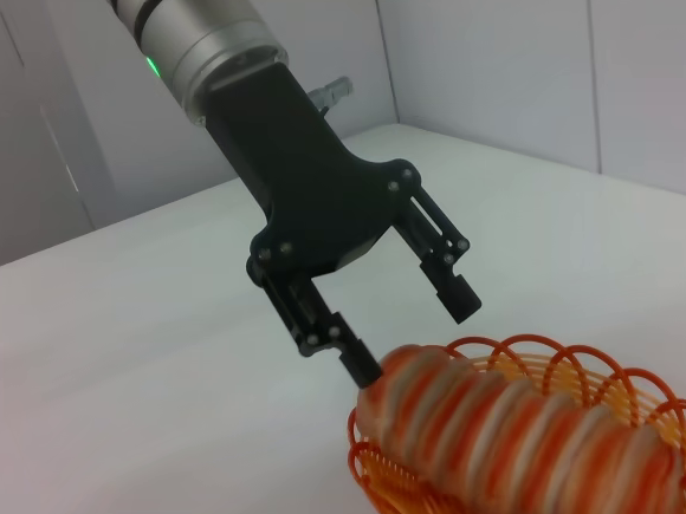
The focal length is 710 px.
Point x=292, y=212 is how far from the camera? 0.28 metres
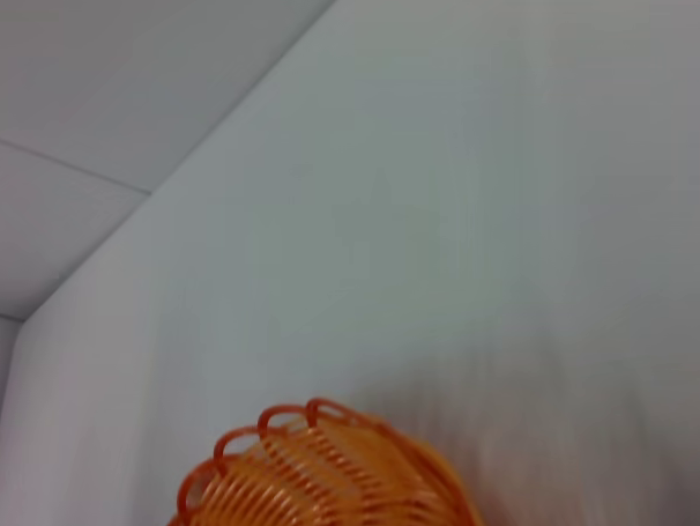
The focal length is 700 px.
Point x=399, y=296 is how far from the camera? 0.30 metres
